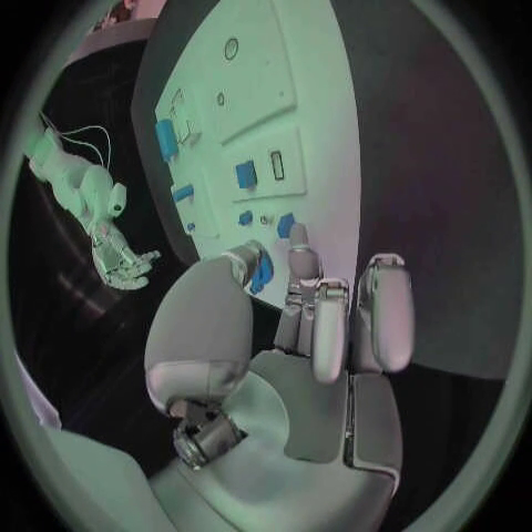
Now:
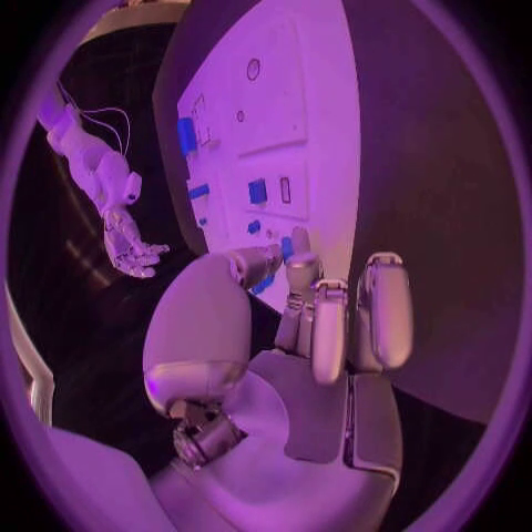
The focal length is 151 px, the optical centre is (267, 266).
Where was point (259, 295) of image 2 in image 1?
[259, 294]
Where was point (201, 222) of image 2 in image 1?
[188, 227]
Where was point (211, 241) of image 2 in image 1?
[200, 246]
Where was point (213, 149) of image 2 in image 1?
[194, 143]
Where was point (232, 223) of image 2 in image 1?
[221, 220]
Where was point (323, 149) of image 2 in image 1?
[314, 113]
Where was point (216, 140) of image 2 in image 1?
[197, 133]
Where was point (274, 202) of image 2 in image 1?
[266, 182]
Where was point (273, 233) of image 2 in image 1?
[267, 218]
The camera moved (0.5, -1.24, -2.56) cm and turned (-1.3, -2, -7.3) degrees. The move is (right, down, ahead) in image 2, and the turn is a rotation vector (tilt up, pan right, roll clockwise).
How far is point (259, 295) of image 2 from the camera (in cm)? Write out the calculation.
Same point in image 1: (259, 294)
Lens distortion: too large to triangulate
Depth ≈ 29.5 cm
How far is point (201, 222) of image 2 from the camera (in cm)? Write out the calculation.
Same point in image 1: (188, 227)
Lens distortion: too large to triangulate
Depth ≈ 31.0 cm
